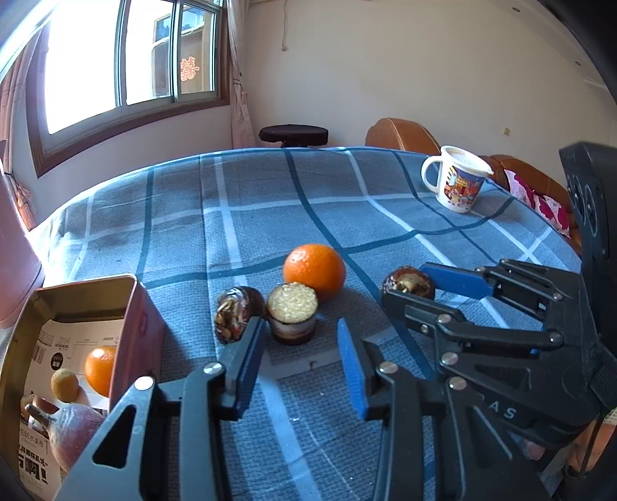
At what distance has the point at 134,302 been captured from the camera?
0.120 m

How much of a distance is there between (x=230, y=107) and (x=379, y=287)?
2340mm

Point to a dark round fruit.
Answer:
(236,316)

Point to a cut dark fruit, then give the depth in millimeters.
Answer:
[293, 312], 145 millimeters

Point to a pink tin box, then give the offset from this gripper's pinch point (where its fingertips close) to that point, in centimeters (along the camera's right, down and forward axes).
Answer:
(143, 308), offset (-10.5, -0.5, -0.2)

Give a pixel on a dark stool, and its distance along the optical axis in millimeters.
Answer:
(293, 135), 1714 millimeters

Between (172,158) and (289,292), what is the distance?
1624 mm

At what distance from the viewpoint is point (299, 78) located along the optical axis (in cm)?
179.6

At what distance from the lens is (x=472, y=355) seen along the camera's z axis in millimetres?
71

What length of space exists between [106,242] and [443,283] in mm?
358

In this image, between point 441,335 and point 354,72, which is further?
point 354,72

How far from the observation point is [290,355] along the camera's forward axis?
15.1 centimetres

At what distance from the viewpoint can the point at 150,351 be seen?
0.125m

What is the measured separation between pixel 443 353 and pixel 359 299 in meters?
0.106

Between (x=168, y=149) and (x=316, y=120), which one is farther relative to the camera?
(x=316, y=120)

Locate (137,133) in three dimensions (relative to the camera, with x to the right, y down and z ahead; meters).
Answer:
(-0.925, -0.734, 0.934)

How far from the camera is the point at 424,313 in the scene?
11.2 cm

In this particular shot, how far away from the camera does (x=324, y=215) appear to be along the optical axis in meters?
0.293

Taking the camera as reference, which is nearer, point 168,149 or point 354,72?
point 168,149

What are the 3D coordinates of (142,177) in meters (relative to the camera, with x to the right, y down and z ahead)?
(-0.231, -0.125, 0.268)

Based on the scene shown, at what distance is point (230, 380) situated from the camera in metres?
0.073
